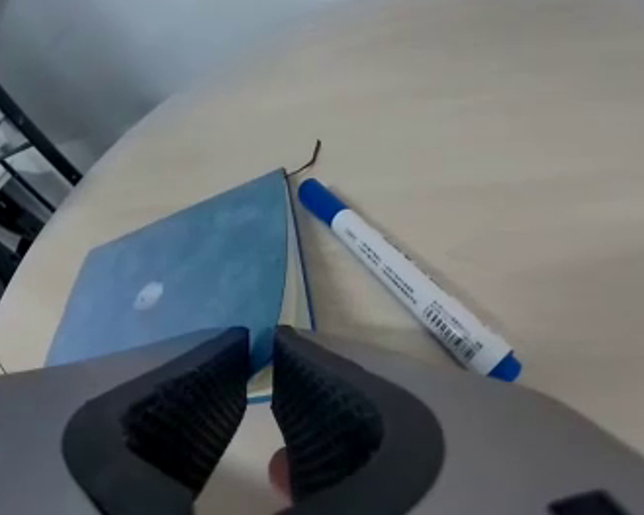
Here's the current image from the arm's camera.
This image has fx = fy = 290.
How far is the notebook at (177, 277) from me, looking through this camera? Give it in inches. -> about 6.7 in
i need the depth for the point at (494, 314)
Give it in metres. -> about 0.129 m
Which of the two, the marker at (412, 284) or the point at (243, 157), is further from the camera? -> the point at (243, 157)
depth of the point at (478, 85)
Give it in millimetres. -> about 205 mm
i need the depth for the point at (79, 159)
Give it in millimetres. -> about 1355 mm
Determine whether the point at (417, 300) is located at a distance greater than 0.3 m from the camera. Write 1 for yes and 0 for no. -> 0
